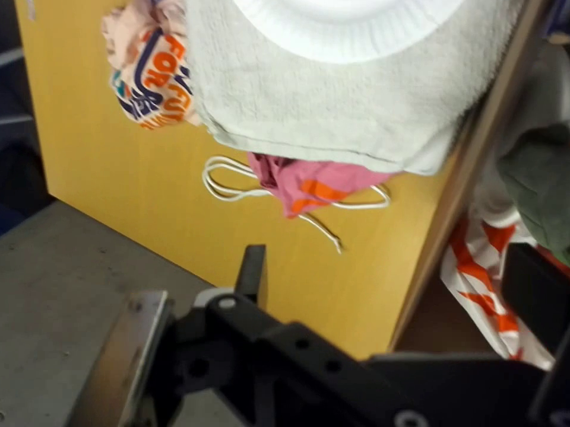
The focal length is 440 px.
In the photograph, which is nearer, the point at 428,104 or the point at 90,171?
the point at 428,104

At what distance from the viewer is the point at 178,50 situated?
56.4cm

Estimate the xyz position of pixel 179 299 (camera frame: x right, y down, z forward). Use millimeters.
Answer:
(-215, 175, 899)

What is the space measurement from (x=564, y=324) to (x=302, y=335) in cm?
8.2

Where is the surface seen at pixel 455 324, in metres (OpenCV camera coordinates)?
(0.175, 0.115, 0.439)

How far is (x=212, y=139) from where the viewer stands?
698 millimetres

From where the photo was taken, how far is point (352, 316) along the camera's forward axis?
0.776 m

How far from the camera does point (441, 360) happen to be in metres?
0.093

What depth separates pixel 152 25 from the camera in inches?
22.29

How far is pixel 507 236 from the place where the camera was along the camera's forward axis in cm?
37.4

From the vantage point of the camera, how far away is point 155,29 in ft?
1.851

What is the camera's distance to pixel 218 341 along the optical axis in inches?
4.40

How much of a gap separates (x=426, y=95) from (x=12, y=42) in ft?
7.568

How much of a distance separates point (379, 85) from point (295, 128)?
0.322 feet

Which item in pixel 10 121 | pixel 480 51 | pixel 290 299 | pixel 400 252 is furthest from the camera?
pixel 10 121

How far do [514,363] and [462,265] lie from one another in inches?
13.27

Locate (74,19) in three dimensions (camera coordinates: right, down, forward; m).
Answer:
(-0.326, -0.302, 0.697)

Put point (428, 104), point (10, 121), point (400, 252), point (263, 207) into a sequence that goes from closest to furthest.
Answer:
1. point (428, 104)
2. point (400, 252)
3. point (263, 207)
4. point (10, 121)

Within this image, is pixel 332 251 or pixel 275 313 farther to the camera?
pixel 275 313

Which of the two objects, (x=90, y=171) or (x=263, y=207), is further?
(x=90, y=171)

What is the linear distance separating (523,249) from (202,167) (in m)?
0.646

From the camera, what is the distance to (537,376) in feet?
0.283

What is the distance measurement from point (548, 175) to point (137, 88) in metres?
0.520
